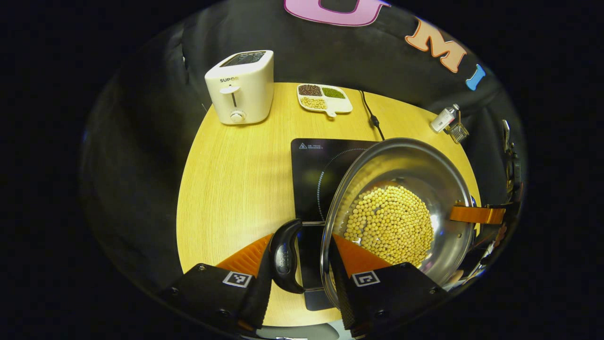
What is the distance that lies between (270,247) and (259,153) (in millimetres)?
221

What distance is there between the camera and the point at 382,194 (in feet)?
0.659

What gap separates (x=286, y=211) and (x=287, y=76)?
1.513 feet

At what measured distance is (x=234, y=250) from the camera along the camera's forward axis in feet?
0.661

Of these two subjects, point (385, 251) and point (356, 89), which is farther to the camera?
point (356, 89)

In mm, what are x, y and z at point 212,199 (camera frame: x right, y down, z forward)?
(-163, 55, 236)

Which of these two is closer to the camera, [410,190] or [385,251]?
[385,251]

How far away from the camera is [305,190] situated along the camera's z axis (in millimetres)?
217

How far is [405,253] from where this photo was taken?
6.15 inches

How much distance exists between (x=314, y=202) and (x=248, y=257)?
0.134 metres

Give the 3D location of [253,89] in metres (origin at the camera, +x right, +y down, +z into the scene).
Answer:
(-0.090, -0.174, 0.230)

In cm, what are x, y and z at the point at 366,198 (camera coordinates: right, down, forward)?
(9.1, 4.2, 19.6)

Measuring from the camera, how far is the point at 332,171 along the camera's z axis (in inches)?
9.34

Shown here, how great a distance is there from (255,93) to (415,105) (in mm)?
707

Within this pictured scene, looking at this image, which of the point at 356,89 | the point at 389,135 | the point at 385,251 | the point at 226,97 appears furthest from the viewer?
the point at 356,89

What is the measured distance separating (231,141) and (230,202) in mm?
149

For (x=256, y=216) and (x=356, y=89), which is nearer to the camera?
(x=256, y=216)

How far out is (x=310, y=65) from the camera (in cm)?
36.7

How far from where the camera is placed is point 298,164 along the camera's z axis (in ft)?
0.774

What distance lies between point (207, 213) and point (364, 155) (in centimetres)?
26.7

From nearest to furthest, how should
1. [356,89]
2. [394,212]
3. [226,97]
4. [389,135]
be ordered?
[394,212] < [226,97] < [389,135] < [356,89]

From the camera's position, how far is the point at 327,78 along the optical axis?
41.5 cm

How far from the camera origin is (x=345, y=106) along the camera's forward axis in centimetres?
38.0
